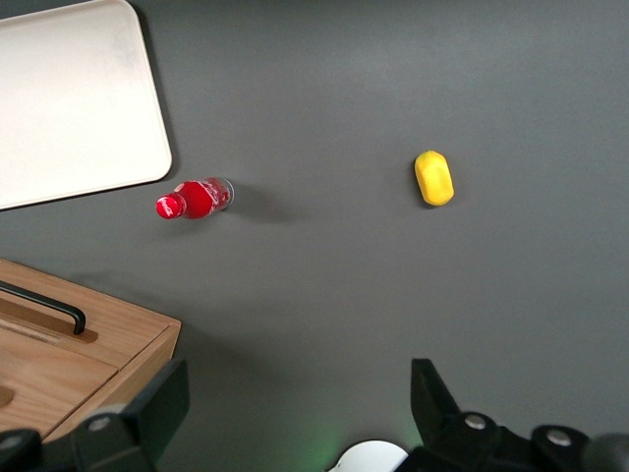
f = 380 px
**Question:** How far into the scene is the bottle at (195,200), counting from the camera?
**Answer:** Depth: 0.471m.

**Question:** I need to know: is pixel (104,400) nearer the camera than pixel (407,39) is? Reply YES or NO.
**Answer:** YES

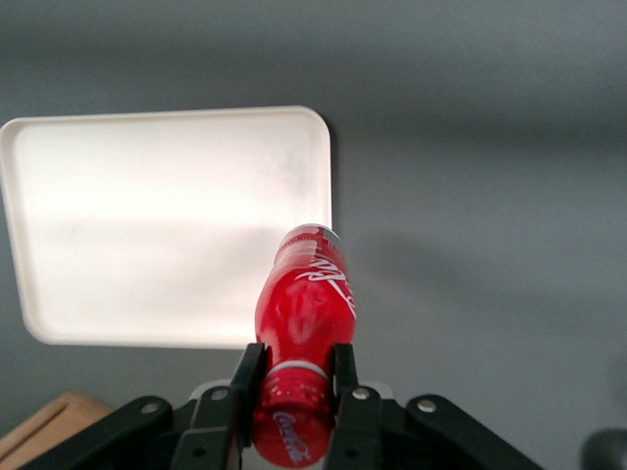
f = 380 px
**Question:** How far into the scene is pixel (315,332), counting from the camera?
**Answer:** Depth: 0.149m.

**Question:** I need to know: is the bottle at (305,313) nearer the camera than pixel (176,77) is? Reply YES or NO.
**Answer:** YES

